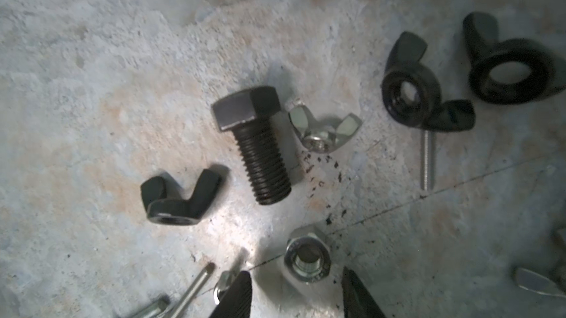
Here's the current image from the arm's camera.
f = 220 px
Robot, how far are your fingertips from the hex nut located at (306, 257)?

Approximately 1.4 centimeters

